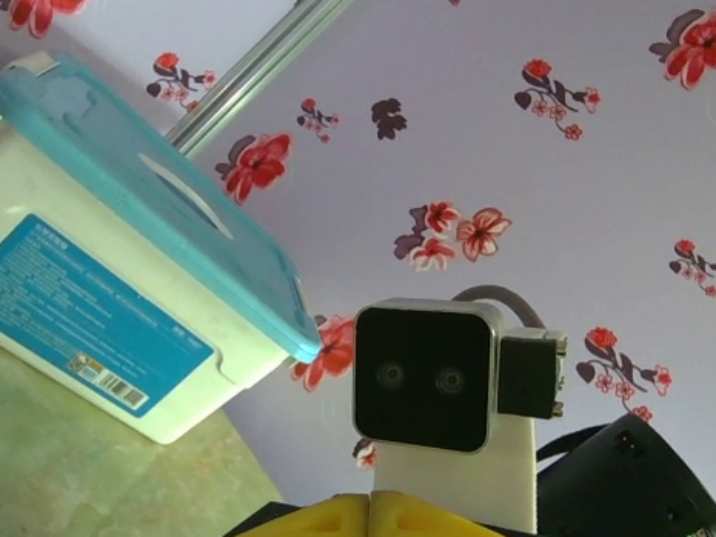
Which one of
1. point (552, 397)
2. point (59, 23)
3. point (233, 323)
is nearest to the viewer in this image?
point (552, 397)

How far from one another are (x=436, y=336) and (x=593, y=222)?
0.603 m

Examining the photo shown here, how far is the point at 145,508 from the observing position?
49.0cm

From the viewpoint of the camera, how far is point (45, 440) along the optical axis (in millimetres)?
457

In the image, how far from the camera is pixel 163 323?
505 millimetres

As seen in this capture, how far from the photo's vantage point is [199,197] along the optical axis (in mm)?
585

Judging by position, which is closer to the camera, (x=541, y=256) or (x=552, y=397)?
(x=552, y=397)

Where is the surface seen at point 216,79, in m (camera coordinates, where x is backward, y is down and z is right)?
(-0.843, -0.259, -0.194)

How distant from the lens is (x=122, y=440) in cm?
53.3

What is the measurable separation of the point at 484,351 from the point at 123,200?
13.67 inches

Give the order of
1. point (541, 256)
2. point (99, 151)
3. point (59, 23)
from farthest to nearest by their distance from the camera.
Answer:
1. point (541, 256)
2. point (59, 23)
3. point (99, 151)

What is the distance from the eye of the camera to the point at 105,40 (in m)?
0.686

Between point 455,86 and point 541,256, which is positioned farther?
point 455,86

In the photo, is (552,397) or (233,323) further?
(233,323)

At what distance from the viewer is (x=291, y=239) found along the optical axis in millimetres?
818

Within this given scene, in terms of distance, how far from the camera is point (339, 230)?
801 mm

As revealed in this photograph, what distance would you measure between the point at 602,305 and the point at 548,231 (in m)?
0.107

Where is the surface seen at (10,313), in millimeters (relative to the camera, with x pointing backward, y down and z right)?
(-477, 36, -276)

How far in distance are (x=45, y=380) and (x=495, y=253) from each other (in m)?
0.505

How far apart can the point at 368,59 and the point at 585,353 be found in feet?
1.555

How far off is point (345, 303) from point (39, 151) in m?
0.435

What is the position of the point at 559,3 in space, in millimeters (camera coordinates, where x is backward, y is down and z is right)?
(-769, -331, 253)

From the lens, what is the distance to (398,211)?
783 millimetres
